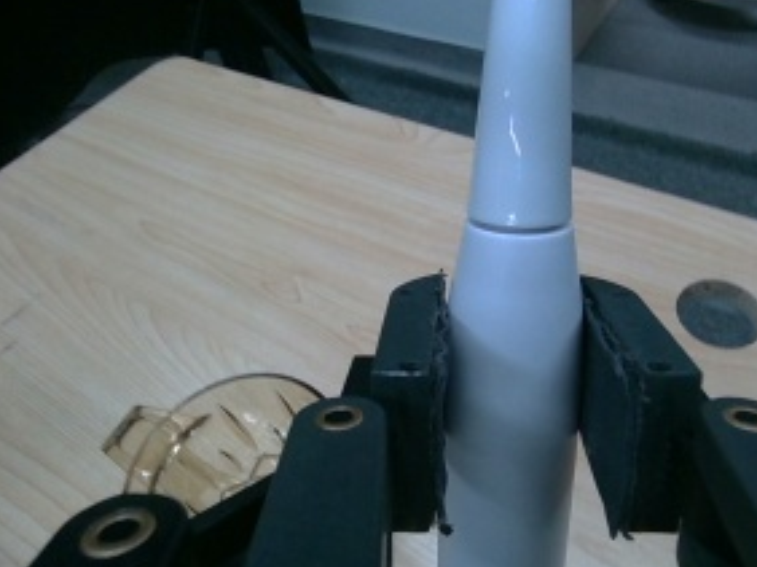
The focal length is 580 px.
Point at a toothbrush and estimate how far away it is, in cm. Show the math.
Location: (514, 302)
Opposite edges: (452, 285), (578, 290)
Apparent size = √((578 - 452)² + (290 - 285)²) = 126 px
Physical size ≈ 2.0 cm
Depth = focal length · physical size / apparent size = 580 · 2.0 / 126 = 9.2 cm
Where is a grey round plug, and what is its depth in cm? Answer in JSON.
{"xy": [720, 313], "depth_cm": 33.9}
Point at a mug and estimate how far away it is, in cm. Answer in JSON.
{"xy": [205, 439], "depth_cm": 22.3}
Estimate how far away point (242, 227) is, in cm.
41.0
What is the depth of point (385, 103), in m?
1.482
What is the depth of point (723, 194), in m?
1.206
